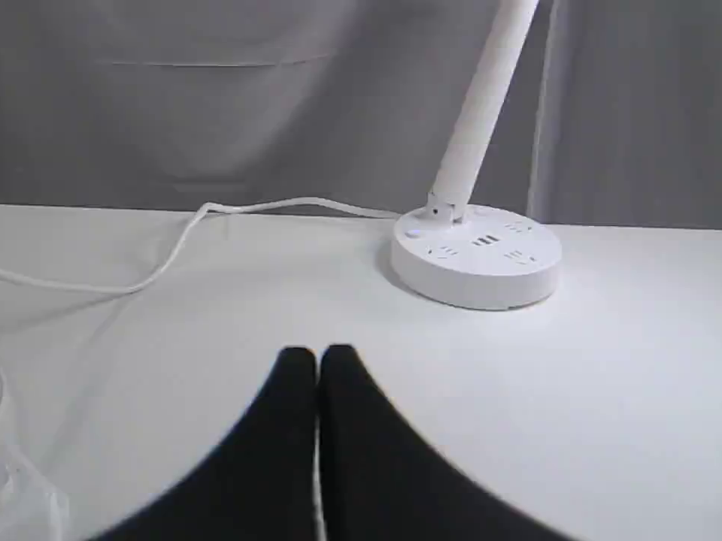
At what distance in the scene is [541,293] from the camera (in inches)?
22.78

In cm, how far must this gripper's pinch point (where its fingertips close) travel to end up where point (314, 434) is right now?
3.0

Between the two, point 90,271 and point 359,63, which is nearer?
point 90,271

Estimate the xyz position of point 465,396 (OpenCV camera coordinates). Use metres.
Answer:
(0.068, 0.083, 0.461)

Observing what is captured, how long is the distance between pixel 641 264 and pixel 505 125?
816mm

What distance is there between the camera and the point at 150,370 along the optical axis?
0.462 meters

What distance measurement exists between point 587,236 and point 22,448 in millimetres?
547

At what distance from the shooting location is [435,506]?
0.227ft

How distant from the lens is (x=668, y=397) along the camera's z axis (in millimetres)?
472

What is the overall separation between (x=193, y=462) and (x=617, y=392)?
0.916ft

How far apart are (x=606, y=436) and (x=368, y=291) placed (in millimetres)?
218

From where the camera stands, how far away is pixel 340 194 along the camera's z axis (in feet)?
5.195

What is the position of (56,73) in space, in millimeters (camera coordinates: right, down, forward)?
(-678, -439, 1448)

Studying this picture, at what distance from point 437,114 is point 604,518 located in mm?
1226

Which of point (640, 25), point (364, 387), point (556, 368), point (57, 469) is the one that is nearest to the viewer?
point (364, 387)

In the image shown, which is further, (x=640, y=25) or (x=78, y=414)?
(x=640, y=25)

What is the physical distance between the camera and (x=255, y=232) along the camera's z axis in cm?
67.0

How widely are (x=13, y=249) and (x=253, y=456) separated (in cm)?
60.8

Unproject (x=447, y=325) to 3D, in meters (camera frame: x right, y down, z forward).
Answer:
(0.067, 0.043, 0.539)

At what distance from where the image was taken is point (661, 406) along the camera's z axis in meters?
0.462

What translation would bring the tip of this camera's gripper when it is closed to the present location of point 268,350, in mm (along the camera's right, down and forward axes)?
(-59, 36, 370)

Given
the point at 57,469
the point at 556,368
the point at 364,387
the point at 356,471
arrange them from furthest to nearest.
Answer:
1. the point at 556,368
2. the point at 57,469
3. the point at 364,387
4. the point at 356,471

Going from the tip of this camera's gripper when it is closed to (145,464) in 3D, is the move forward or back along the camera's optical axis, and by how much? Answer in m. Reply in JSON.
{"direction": "forward", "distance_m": 0.261}

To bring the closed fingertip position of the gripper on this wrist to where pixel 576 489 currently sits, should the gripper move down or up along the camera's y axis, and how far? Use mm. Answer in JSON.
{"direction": "down", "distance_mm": 97}

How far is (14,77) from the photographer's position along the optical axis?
4.751 feet

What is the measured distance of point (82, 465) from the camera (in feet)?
1.246

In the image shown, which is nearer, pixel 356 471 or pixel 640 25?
pixel 356 471
